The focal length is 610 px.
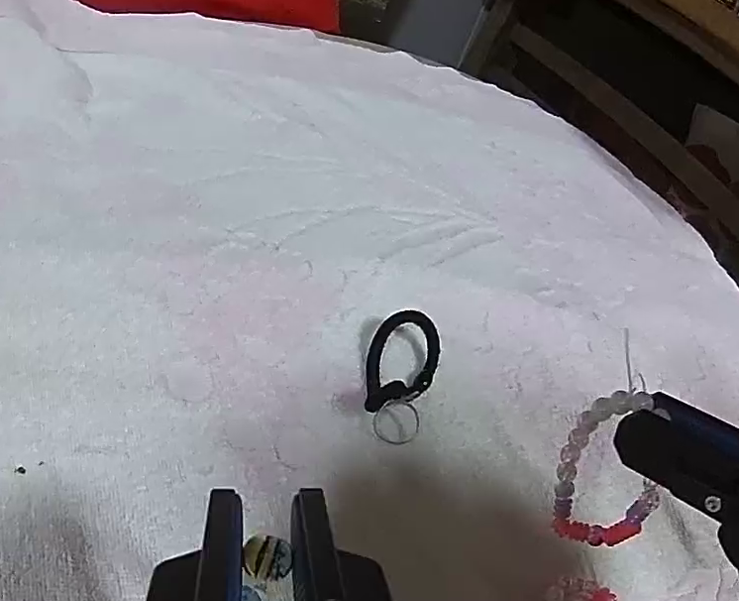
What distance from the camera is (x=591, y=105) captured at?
100.0cm

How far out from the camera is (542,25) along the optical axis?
1.11m

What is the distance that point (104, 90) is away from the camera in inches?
14.92

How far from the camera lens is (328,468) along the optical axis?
0.733ft

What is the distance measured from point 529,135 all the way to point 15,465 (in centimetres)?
57.8

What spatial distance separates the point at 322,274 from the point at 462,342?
0.254 ft

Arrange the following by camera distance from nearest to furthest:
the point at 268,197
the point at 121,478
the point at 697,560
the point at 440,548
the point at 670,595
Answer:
the point at 121,478 < the point at 440,548 < the point at 670,595 < the point at 697,560 < the point at 268,197

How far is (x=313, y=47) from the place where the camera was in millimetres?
588

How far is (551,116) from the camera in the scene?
2.382ft

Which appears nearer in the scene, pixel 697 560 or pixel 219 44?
pixel 697 560

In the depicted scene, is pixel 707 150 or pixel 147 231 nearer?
pixel 147 231

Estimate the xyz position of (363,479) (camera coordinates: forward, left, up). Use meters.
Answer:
(0.226, 0.001, -0.068)

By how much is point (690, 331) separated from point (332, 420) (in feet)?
1.14

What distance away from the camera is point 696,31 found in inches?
23.92

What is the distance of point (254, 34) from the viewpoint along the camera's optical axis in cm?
56.3

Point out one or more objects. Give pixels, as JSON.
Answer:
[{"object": "small clear ring", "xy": [396, 424]}]

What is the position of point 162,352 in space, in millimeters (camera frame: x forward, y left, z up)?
(232, 82, -20)

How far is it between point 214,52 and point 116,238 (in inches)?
11.47
